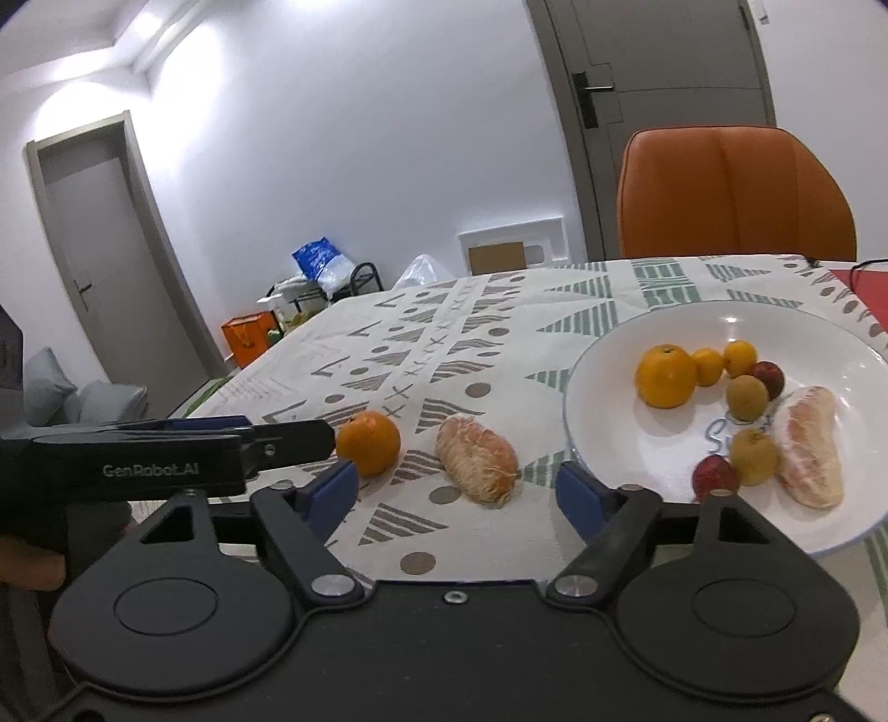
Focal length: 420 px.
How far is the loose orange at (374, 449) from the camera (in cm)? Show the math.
Actual size ≈ 4.1 cm
Endpoints: (350, 418), (389, 469)
Size in pixels = √((389 - 350)² + (469 - 418)²) = 64 px
Depth = focal length · actual size / size in pixels = 420 · 4.1 / 64 = 26.9 cm
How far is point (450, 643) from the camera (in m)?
0.04
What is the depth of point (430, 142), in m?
1.56
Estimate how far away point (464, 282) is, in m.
0.54
